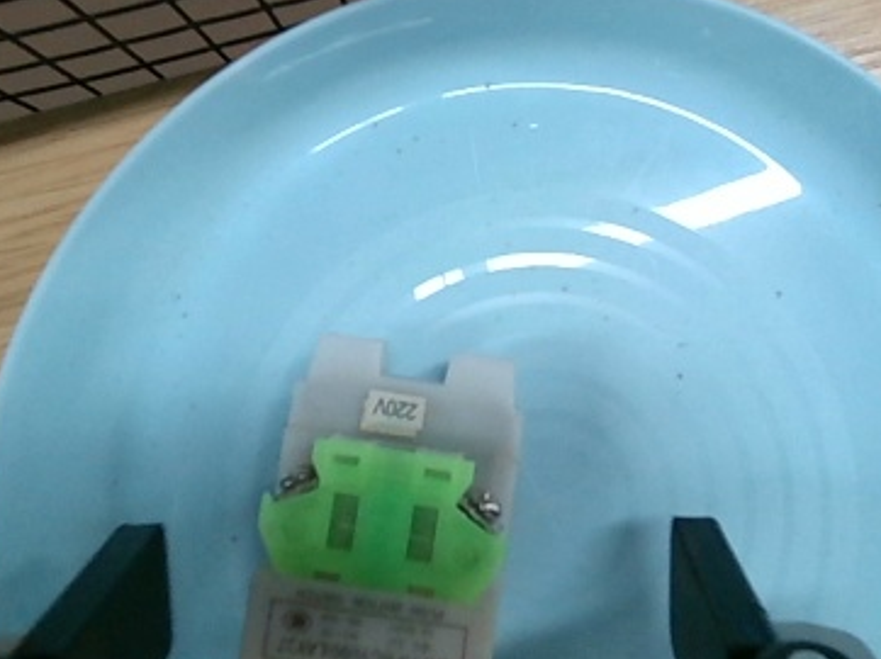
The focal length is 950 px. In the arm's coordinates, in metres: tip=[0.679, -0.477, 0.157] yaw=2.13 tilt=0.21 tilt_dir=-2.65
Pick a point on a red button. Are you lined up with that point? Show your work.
Red button: at (383, 538)
Going straight down, the gripper lands at: (423, 549)
Gap right in the image: about -0.005 m
Gap up in the image: about 0.008 m
Image right, in the arm's axes = (cos(yaw), sin(yaw)) = (cos(2.13), sin(2.13)) = (-0.531, 0.848)
Image up, in the arm's axes = (-sin(yaw), cos(yaw)) = (-0.848, -0.531)
Move = gap right * image right + gap up * image up = -0.005 * (-0.531, 0.848) + 0.008 * (-0.848, -0.531) = (-0.004, -0.008) m
Goal = tip + move = (0.679, -0.477) + (-0.004, -0.008) = (0.675, -0.485) m
Length of the move = sqrt((-0.004)^2 + (-0.008)^2) = 0.009 m
Lined up (within 0.02 m)? 0.009 < 0.02, so yes
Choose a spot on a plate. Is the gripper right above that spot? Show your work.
Plate: at (792, 329)
Going straight down, the gripper lands at: (423, 549)
Gap right in the image: about 0.067 m
Gap up in the image: about 0.037 m
Image right, in the arm's axes = (cos(yaw), sin(yaw)) = (cos(2.13), sin(2.13)) = (-0.531, 0.848)
Image up, in the arm's axes = (-sin(yaw), cos(yaw)) = (-0.848, -0.531)
Move = gap right * image right + gap up * image up = 0.067 * (-0.531, 0.848) + 0.037 * (-0.848, -0.531) = (-0.067, 0.037) m
Goal = tip + move = (0.679, -0.477) + (-0.067, 0.037) = (0.612, -0.440) m
Length of the move = sqrt((-0.067)^2 + 0.037^2) = 0.077 m
Lined up (within 0.02 m)? 0.077 >= 0.02, so no
